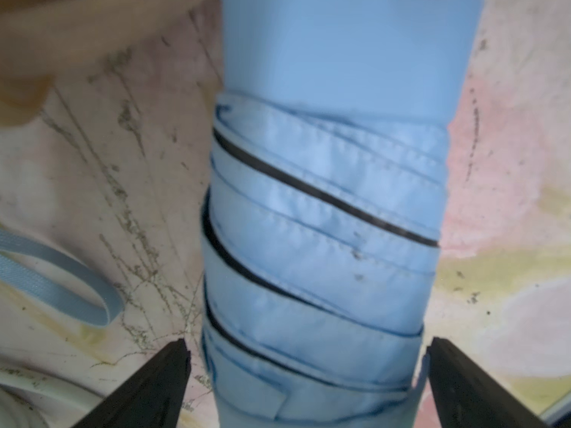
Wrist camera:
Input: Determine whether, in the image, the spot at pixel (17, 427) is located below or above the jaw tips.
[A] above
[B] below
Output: [B] below
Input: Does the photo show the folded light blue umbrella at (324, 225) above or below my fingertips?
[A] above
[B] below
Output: [A] above
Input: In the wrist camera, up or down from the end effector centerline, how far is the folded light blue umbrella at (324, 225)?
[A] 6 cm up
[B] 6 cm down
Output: [A] 6 cm up
